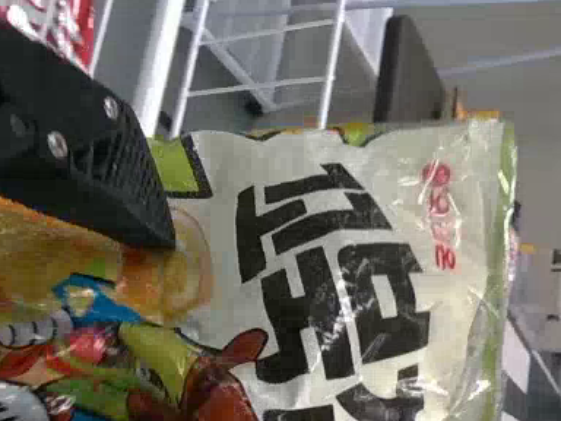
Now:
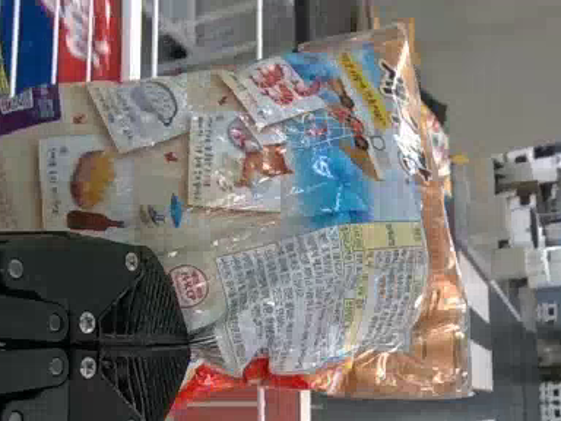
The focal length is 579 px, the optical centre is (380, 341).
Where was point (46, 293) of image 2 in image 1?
out of view
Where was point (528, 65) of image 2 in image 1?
out of view
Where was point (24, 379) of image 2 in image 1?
on the gripper
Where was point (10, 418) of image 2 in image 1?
on the gripper
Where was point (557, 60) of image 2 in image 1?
out of view
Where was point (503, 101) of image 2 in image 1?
out of view
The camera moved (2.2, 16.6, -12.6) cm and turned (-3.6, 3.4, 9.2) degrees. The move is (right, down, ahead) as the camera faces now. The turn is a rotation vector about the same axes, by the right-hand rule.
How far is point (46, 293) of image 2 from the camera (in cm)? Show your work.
In image 1: out of view, so can't triangulate
Estimated depth ≈ 12.2 cm
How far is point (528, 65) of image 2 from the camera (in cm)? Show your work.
In image 1: out of view, so can't triangulate
Estimated depth ≈ 168.4 cm
